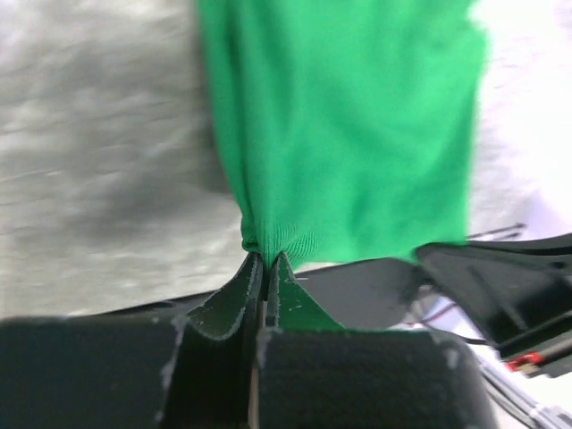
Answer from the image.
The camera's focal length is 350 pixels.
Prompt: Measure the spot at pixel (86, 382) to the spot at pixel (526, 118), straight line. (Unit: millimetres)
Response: 501 mm

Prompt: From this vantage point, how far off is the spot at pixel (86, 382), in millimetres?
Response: 30 mm

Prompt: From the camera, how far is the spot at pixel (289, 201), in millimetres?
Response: 199 mm

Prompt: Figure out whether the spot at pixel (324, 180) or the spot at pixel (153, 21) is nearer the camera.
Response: The spot at pixel (153, 21)

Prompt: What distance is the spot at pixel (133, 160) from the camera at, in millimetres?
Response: 155 mm

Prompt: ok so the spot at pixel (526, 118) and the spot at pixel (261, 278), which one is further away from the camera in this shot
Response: The spot at pixel (526, 118)

